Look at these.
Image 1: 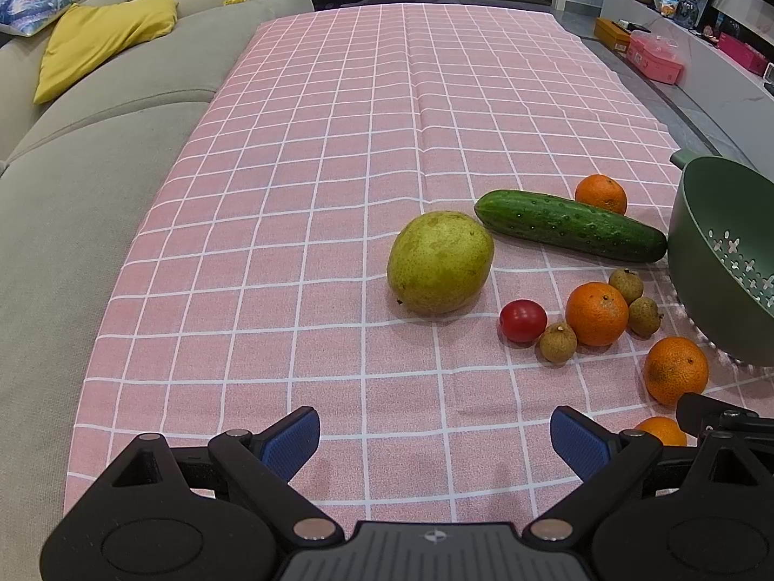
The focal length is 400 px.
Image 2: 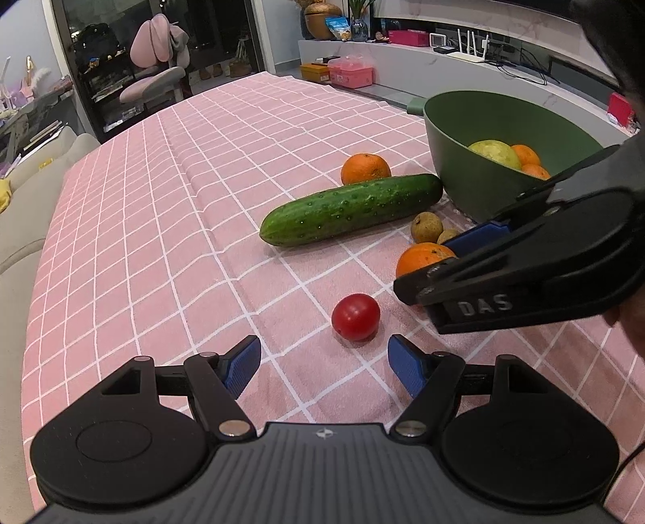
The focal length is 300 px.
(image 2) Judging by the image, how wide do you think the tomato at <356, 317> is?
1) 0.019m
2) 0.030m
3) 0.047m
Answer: 2
